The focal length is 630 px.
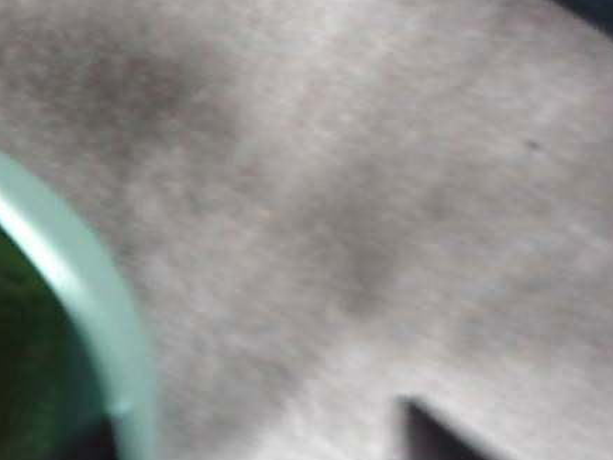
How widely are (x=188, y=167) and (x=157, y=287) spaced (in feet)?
0.10

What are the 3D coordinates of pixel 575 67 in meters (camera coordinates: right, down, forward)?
(0.053, -0.032, 0.132)

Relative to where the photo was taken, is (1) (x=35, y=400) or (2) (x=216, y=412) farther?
(2) (x=216, y=412)

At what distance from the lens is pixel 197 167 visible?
0.462ft

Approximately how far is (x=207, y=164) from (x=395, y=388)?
6.7 centimetres

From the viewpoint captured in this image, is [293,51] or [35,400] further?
[293,51]

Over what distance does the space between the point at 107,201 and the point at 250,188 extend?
3.3cm

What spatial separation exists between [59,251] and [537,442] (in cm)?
11.4

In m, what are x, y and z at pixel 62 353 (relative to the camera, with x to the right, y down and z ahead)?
(-0.043, 0.022, 0.109)

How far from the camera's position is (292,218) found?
14.1 cm

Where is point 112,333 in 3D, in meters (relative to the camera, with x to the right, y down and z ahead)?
(-0.041, 0.022, 0.132)

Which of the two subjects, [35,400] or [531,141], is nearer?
[35,400]

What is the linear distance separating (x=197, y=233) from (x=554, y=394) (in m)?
0.09

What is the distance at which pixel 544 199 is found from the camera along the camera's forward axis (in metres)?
0.14

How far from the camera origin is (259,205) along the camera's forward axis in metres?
0.14

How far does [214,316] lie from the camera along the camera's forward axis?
0.481 ft

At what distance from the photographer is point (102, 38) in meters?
0.14

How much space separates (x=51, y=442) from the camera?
10.8cm

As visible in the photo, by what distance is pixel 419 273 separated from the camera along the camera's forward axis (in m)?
0.14

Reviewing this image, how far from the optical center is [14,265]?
10.2cm

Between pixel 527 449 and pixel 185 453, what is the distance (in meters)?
0.08
